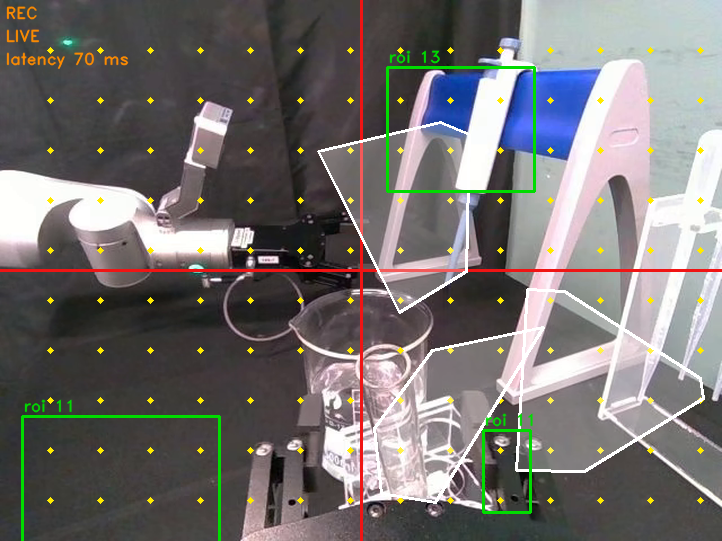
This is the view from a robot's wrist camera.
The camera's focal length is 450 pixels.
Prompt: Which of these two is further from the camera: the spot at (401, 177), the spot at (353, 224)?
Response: The spot at (401, 177).

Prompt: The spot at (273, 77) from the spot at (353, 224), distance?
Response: Approximately 0.441 m.

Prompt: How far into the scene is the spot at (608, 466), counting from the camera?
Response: Approximately 0.329 m.

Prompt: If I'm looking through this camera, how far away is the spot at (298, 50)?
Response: Approximately 0.799 m.

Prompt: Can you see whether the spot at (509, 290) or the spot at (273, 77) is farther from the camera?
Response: The spot at (273, 77).

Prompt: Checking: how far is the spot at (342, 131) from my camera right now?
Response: Approximately 0.878 m.

